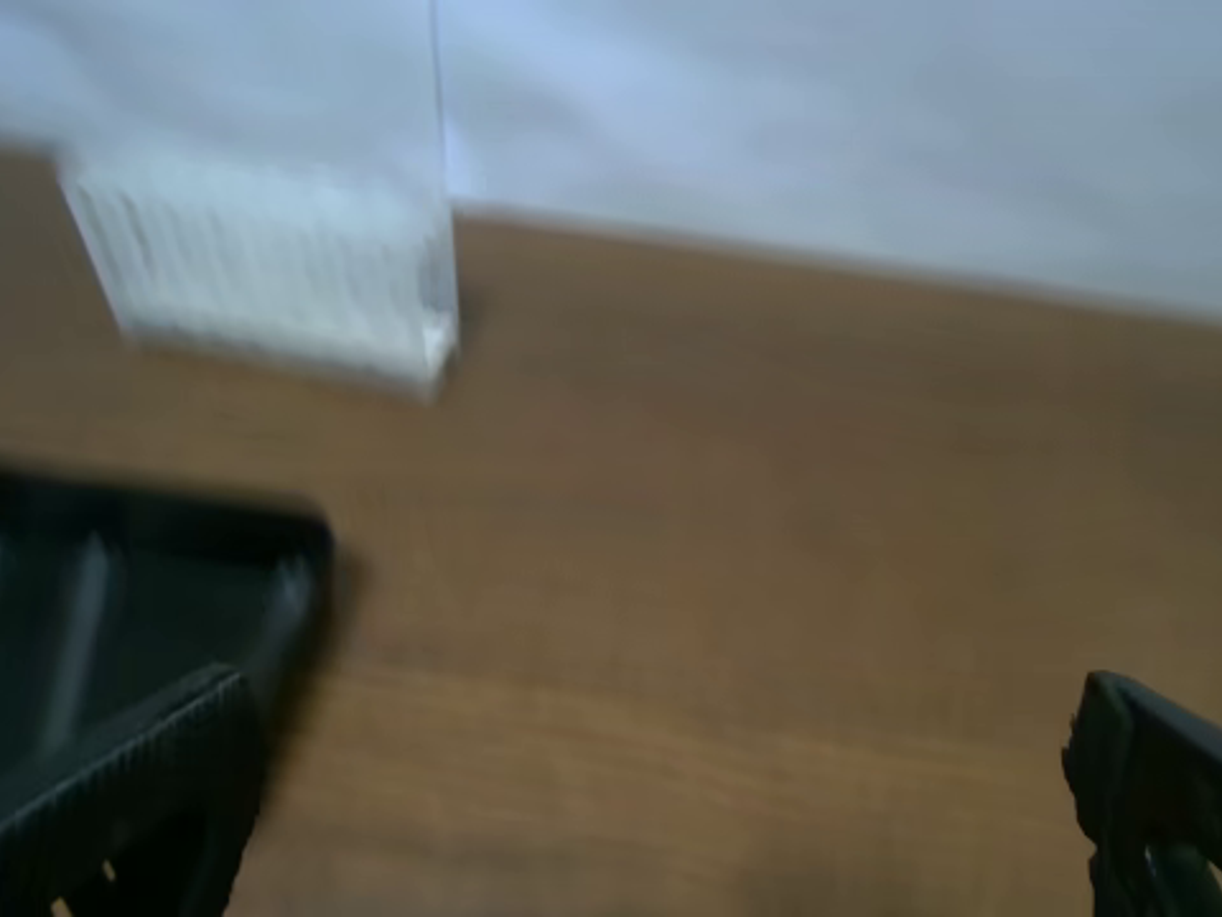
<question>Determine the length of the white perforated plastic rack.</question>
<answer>193 millimetres</answer>
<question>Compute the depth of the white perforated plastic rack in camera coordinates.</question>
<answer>427 millimetres</answer>
